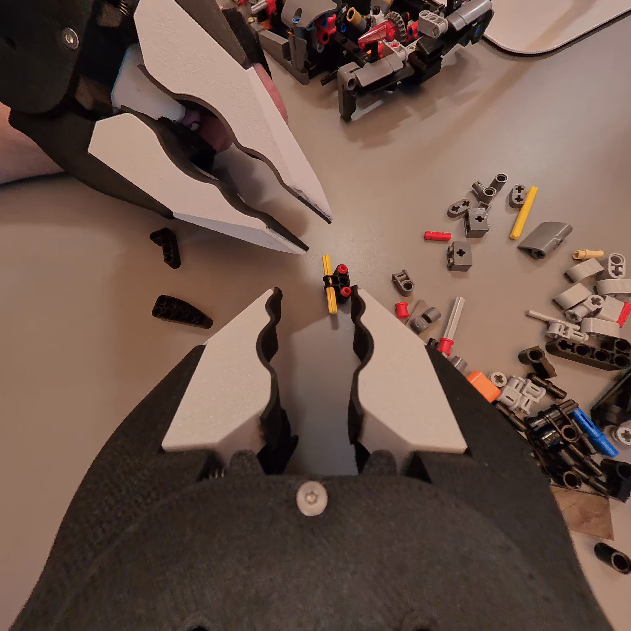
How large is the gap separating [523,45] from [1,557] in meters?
0.480

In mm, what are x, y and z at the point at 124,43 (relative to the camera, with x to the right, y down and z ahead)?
(-79, -112, 109)

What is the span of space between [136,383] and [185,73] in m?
0.162

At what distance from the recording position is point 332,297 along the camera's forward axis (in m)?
0.154

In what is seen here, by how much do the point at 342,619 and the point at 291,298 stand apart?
0.144 meters

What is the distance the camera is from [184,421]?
0.067 m

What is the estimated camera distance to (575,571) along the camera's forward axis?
0.044 m

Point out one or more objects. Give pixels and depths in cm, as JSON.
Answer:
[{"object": "plain beige desk", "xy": [427, 143], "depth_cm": 19.4}, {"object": "partly built model", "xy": [375, 44], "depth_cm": 17.9}, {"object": "small sub-assembly", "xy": [336, 281], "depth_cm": 15.9}]

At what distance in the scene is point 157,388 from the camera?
0.076 meters

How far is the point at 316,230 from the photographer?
18.3 centimetres

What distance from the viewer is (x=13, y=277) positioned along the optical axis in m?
0.206

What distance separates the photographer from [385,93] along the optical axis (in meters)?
0.215

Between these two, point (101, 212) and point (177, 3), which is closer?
point (177, 3)

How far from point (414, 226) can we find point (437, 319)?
64mm

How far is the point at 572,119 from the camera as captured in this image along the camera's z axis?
18.3 cm

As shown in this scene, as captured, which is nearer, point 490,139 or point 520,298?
point 520,298

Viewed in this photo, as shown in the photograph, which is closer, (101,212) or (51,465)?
(51,465)

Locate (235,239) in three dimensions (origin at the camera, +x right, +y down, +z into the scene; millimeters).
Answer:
(-57, -54, 190)
